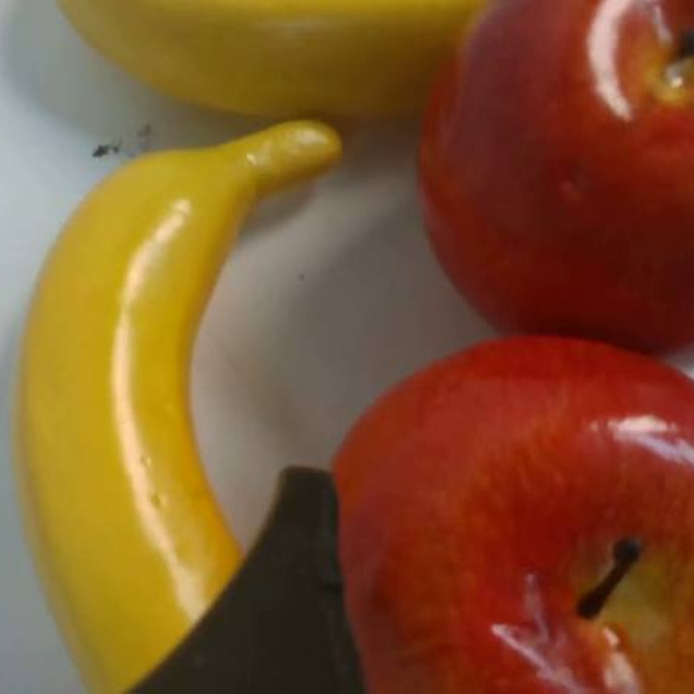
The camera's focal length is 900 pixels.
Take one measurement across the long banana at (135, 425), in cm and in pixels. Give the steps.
Actual size ≈ 11.1 cm
Endpoints: (76, 665), (204, 149)
Size in the image = √((204 − 76)² + (665 − 149)²) = 532 px
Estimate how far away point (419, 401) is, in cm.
13.3
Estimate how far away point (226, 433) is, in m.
0.201
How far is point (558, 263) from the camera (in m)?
0.145
